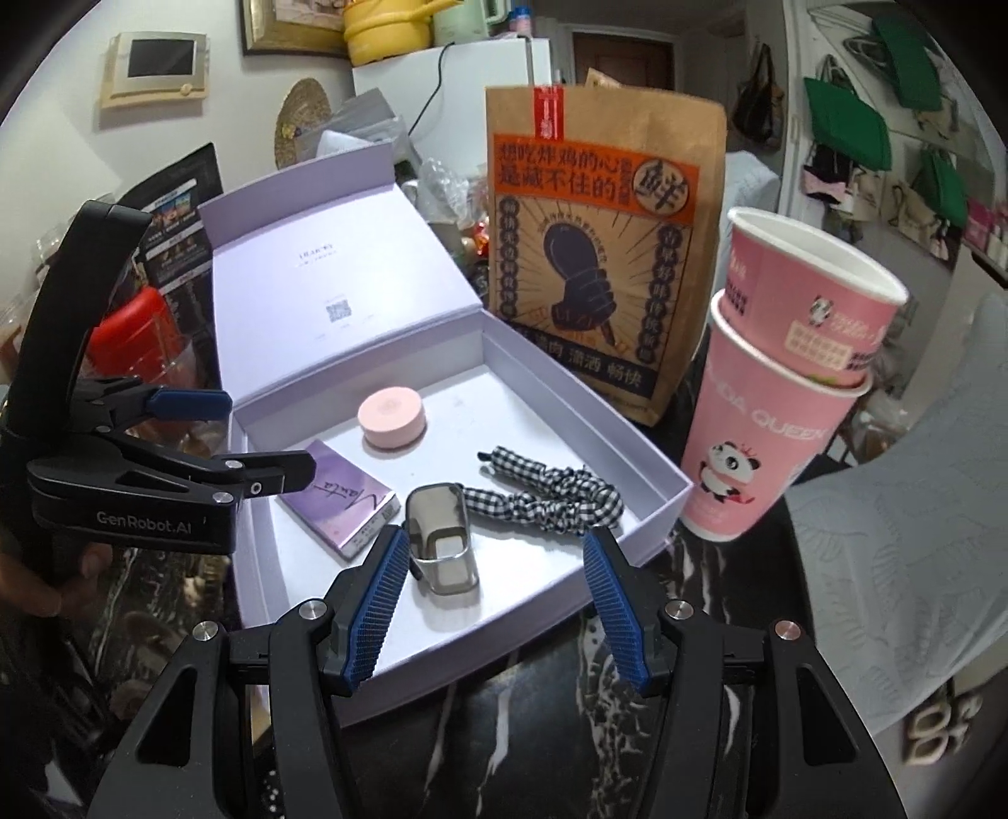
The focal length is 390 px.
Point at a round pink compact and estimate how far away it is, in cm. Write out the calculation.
Pixel: (390, 417)
Edge pixels: (361, 429), (424, 408)
Size in pixels = sqrt((424 - 361)^2 + (429 - 408)^2) = 66 px
Actual size ≈ 4.8 cm
Distance from the camera = focal length * actual size / size in pixels = 390 * 4.8 / 66 = 28.4 cm
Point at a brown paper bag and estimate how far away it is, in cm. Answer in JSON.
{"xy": [598, 252], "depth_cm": 22.6}
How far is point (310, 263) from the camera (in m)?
0.31
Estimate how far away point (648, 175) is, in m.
0.17
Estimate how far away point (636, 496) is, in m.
0.22
